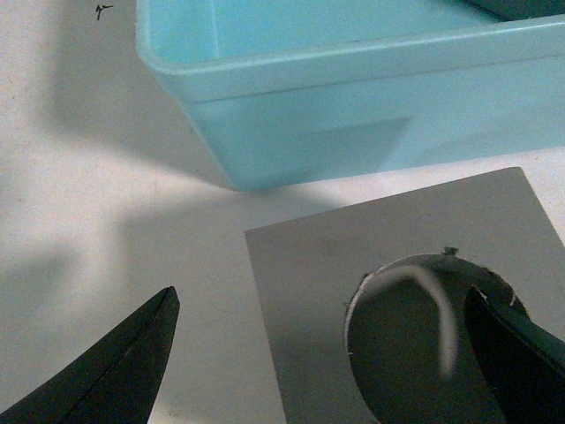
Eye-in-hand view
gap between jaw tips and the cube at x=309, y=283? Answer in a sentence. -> The distance separating the cube at x=309, y=283 from the fingertips is 0.2 in.
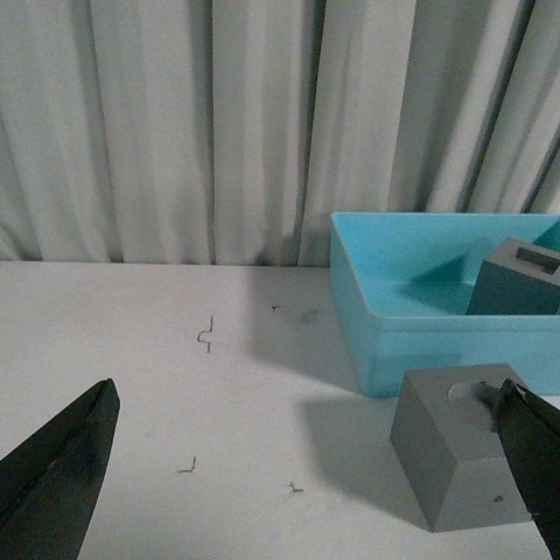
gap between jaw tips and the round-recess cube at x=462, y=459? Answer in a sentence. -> The distance separating the round-recess cube at x=462, y=459 from the fingertips is 9.8 in.
